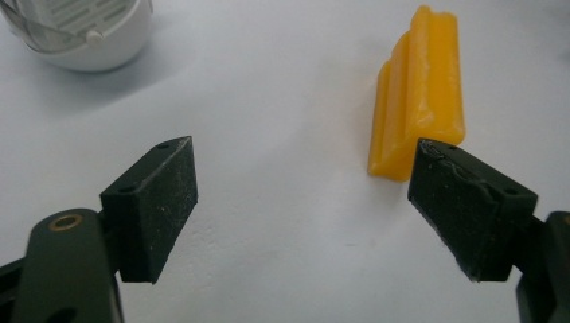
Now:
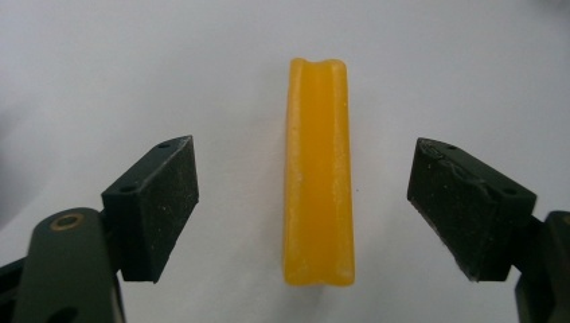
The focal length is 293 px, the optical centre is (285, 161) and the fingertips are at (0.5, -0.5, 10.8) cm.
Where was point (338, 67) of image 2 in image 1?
[452, 23]
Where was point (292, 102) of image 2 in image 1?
[418, 47]
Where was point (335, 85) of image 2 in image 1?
[450, 37]
